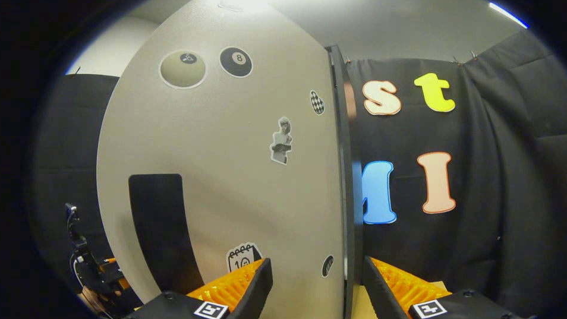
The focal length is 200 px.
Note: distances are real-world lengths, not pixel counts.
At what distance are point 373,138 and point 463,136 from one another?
1.542 feet

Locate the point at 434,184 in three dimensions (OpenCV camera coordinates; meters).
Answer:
(0.633, 0.101, 0.608)

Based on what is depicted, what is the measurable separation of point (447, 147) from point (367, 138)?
390 millimetres

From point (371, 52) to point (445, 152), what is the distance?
0.84 m

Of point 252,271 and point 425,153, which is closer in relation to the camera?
point 252,271

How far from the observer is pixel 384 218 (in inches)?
26.21

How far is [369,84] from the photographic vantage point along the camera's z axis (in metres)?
0.87

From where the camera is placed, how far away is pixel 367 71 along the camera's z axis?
35.59 inches

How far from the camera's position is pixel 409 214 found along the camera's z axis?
62.8 cm

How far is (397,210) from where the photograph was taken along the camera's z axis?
656 mm

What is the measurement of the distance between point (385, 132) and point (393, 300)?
0.84 m

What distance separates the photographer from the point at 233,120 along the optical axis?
7.11 inches

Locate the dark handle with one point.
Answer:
(163, 232)

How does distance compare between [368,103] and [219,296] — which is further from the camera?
[368,103]

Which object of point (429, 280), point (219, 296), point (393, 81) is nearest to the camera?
point (219, 296)

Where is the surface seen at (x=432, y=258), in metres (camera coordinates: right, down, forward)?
(0.653, 0.489, 0.530)

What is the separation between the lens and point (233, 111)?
18.1 centimetres

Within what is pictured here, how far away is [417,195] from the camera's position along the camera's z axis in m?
0.63
